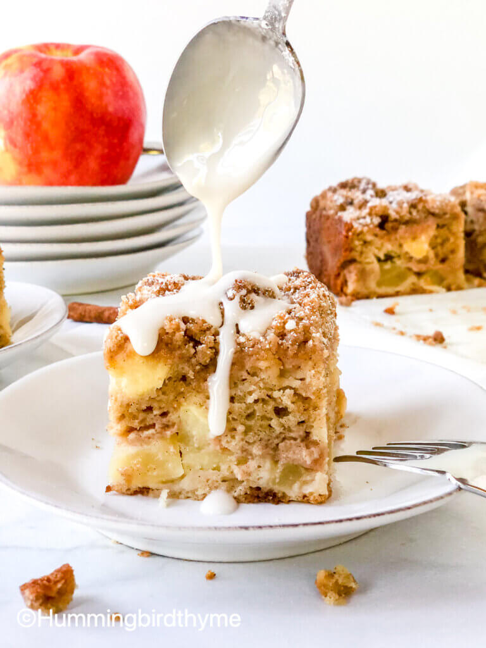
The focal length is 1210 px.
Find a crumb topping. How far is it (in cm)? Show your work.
Position in the image: (204, 335)
Opposite edges: (111, 327), (334, 314)
Size in pixels = sqrt((334 - 111)^2 + (327 - 314)^2) = 223 px
Actual size: about 6.4 cm
Depth = focal length * actual size / size in pixels = 1210 * 6.4 / 223 = 34.7 cm
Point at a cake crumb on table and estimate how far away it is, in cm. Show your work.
Position in the image: (50, 590)
Opposite edges: (25, 604), (74, 578)
Size in pixels = sqrt((74 - 25)^2 + (604 - 578)^2) = 55 px
Actual size: about 1.4 cm
Depth = focal length * actual size / size in pixels = 1210 * 1.4 / 55 = 30.8 cm
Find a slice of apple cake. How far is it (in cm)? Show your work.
Position in the image: (255, 398)
Opposite edges: (110, 431), (335, 367)
Size in pixels = sqrt((335 - 110)^2 + (431 - 367)^2) = 234 px
Actual size: about 6.6 cm
Depth = focal length * actual size / size in pixels = 1210 * 6.6 / 234 = 34.1 cm
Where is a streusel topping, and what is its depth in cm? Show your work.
Position in the image: (379, 202)
Opposite edges: (312, 200), (453, 202)
Size in pixels = sqrt((453 - 312)^2 + (202 - 200)^2) = 141 px
Actual size: about 7.1 cm
Depth = focal length * actual size / size in pixels = 1210 * 7.1 / 141 = 60.9 cm
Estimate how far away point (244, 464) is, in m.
0.34
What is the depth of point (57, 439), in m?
0.36
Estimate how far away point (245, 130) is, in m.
0.39
